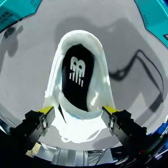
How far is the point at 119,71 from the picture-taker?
0.607 feet

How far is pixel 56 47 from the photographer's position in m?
0.165

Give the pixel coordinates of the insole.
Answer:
(77, 78)

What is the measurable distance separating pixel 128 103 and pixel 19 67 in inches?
15.06

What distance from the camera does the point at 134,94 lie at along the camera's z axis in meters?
0.204

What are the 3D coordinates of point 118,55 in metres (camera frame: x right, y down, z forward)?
(0.093, -0.076, 0.174)

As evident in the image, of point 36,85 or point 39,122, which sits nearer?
point 39,122

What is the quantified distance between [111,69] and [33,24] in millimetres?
279

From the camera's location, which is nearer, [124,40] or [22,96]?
[124,40]

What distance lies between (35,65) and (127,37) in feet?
0.929

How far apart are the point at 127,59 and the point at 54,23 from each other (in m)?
0.230

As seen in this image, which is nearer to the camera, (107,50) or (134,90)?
(107,50)

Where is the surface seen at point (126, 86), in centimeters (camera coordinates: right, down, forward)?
(12.8, 1.0, 19.7)

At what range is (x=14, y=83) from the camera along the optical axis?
18.5cm

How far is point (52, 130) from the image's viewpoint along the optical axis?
235mm

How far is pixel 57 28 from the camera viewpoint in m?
0.151

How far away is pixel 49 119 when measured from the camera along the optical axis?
0.276 ft

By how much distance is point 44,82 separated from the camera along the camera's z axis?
187 mm
